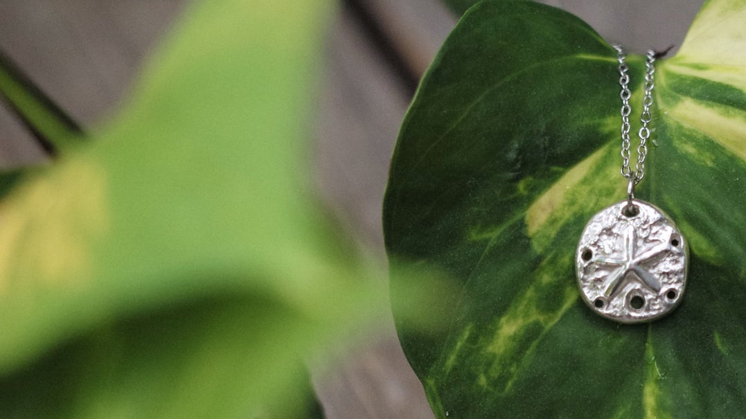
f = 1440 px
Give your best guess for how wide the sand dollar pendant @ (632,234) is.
1.3 cm
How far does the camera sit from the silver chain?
19.3 cm
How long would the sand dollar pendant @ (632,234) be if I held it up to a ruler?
3.5 cm
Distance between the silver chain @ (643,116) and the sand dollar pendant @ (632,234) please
1.7 cm
